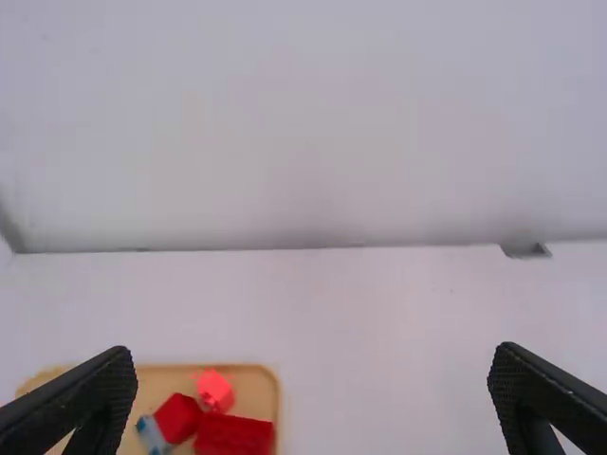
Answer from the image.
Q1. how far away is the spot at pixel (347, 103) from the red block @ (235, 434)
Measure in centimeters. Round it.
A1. About 37cm.

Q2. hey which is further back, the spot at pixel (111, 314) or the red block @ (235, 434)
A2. The spot at pixel (111, 314) is further away.

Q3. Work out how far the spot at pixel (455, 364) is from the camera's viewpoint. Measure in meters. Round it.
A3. Approximately 0.40m.

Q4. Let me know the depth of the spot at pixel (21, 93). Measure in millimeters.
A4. I'd estimate 426mm.

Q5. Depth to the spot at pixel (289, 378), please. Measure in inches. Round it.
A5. Roughly 15in from the viewpoint.

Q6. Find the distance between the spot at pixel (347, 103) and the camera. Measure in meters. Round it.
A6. Depth: 0.44m.

